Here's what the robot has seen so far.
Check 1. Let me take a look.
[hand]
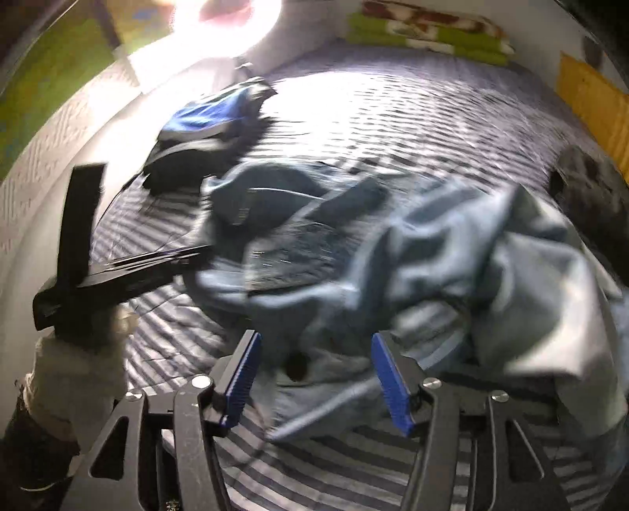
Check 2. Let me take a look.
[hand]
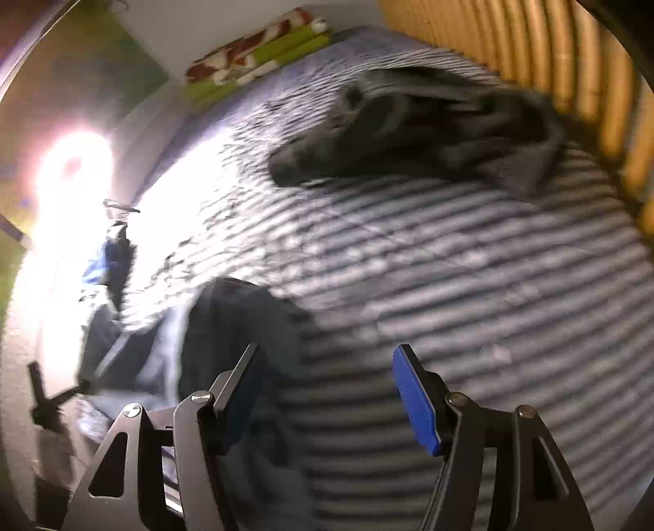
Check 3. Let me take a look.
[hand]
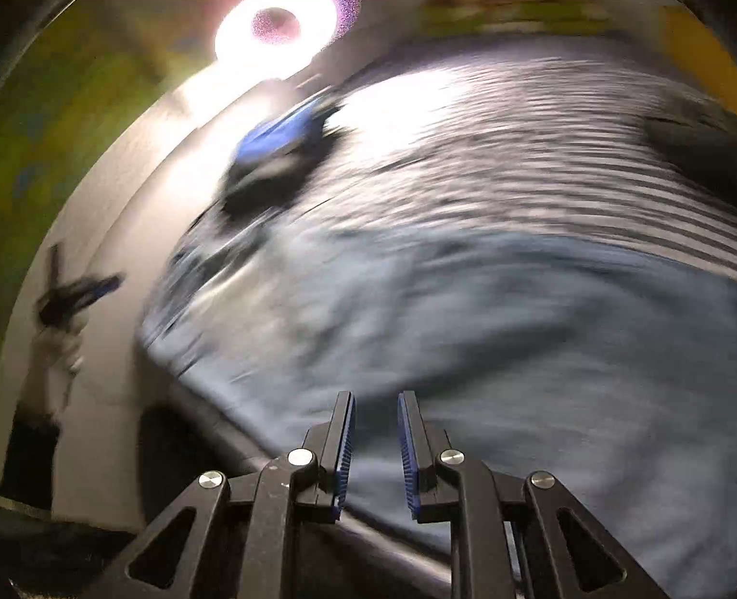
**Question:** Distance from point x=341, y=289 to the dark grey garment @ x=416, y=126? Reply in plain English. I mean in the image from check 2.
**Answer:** approx 19.4 cm

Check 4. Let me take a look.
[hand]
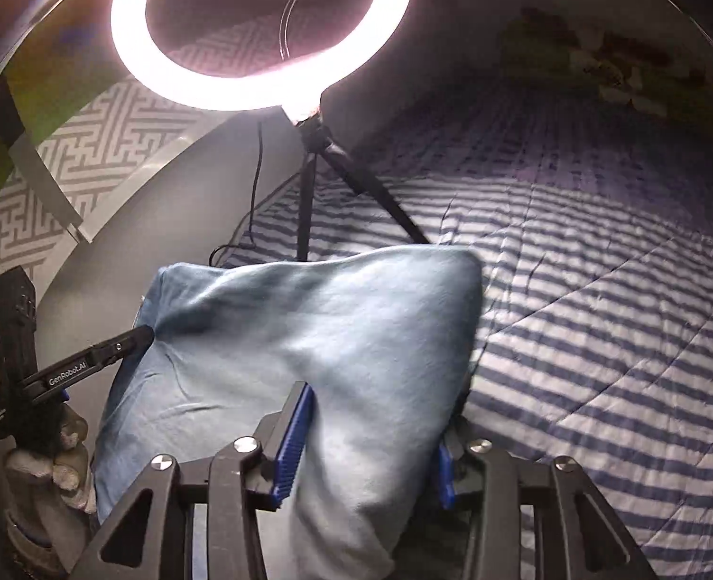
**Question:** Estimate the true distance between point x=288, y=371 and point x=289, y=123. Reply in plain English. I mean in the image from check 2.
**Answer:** Straight line: 45.9 cm.

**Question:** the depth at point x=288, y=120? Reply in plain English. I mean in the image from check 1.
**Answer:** 43.4 cm, roughly.

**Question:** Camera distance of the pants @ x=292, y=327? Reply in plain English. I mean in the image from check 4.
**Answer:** The pants @ x=292, y=327 sits about 13.4 cm away.

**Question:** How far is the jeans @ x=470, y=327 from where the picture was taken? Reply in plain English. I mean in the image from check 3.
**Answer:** 20.0 cm from the camera.

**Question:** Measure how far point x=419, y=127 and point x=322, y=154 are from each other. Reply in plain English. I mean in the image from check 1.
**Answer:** ~17.2 cm

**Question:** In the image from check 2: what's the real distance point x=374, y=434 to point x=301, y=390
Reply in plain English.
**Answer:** It comes to 7.5 cm.

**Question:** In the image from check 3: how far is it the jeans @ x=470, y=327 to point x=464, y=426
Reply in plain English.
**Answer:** About 6.9 cm.

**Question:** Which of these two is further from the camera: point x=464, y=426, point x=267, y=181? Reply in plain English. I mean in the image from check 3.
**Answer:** Point x=267, y=181.

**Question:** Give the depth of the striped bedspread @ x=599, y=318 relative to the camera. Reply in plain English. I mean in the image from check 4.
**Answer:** That's 17.5 cm.

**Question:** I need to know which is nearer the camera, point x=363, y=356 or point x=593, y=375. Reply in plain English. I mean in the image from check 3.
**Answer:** Looks like point x=593, y=375.

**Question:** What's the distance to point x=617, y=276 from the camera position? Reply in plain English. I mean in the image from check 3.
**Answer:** 15.8 cm from the camera.

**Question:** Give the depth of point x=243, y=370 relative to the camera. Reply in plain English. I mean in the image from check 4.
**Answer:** Point x=243, y=370 sits about 13.6 cm away.

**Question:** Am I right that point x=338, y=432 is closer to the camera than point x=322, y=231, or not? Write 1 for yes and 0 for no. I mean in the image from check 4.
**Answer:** 1

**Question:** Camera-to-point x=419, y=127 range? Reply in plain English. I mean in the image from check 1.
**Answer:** Somewhere near 32.9 cm.

